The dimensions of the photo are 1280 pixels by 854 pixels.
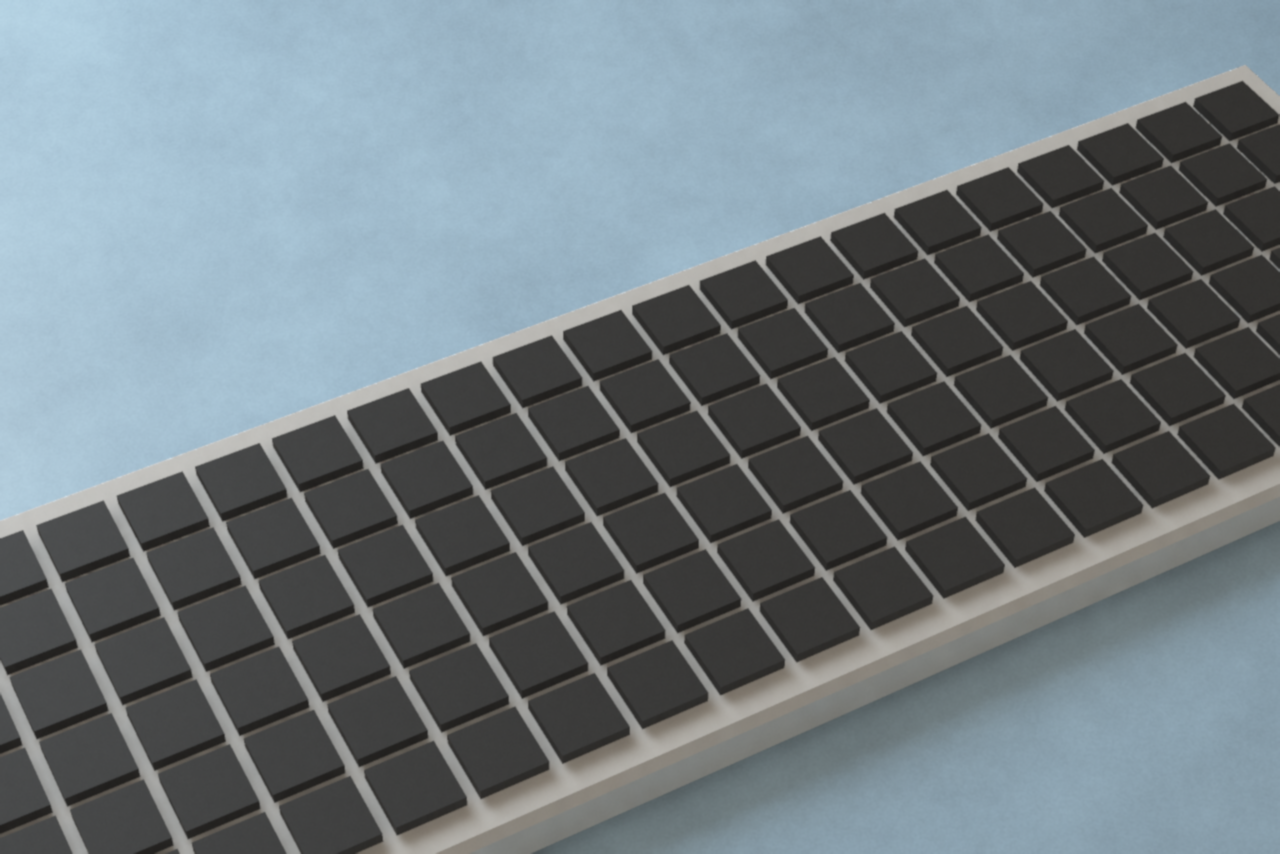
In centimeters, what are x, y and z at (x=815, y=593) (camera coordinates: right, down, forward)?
(3.9, 3.7, 54.8)

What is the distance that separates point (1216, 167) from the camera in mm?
646

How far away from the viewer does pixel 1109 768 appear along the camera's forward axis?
53.8 centimetres

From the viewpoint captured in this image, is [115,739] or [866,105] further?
[866,105]

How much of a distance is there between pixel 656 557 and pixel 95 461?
14.1 cm

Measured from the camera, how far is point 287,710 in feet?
1.724

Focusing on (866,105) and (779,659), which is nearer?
(779,659)

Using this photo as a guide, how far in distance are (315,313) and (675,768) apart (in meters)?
0.171

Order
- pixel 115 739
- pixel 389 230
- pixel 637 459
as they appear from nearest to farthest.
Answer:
pixel 115 739 < pixel 637 459 < pixel 389 230

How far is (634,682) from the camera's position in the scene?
531 mm

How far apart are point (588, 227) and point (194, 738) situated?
0.194 metres

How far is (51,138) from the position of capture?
673 mm

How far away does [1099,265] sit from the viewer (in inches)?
24.42

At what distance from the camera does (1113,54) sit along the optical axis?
0.704m

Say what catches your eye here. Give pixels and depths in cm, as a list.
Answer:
- keyboard [664,515]: 56.3 cm

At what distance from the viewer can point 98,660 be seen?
536 millimetres

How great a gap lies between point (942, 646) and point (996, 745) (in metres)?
0.024

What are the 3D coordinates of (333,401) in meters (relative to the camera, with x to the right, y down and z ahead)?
(-0.073, -0.006, 0.589)
